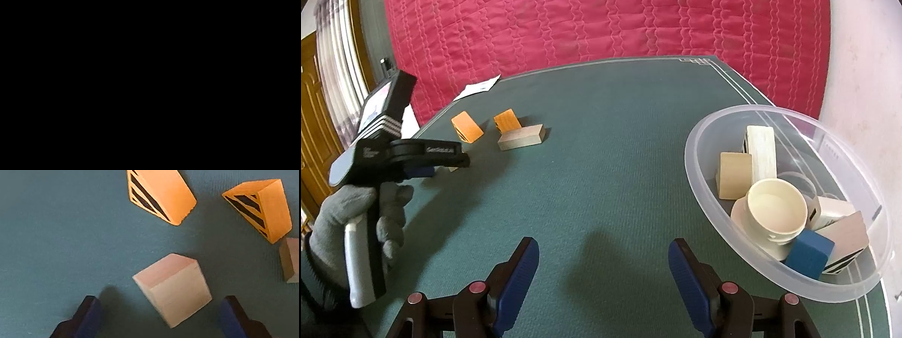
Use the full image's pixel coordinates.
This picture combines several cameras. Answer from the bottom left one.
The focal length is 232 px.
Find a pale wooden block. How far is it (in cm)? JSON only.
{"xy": [172, 289], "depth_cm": 11.4}
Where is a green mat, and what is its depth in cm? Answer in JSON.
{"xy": [10, 238], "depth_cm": 15.1}
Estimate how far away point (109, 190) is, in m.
0.181
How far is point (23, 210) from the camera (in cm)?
16.7
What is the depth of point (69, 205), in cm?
17.0
